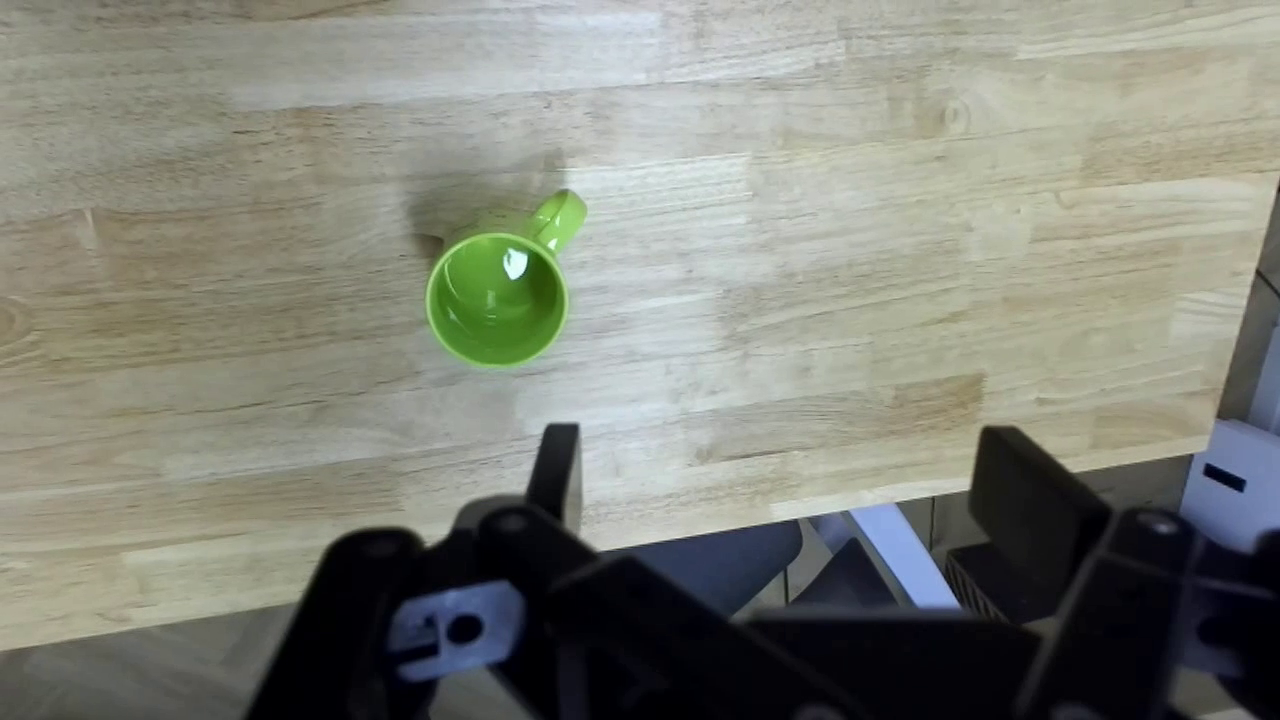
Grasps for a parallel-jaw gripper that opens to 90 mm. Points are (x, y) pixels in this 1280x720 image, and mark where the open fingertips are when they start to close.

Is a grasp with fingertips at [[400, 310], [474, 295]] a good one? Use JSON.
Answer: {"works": true}

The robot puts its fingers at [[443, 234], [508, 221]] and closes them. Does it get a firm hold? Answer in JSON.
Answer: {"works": false, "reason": "finger_hits_object"}

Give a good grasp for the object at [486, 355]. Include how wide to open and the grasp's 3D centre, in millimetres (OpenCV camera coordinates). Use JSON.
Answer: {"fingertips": [[453, 208], [575, 282]], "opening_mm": 88, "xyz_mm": [-80, -74, 463]}

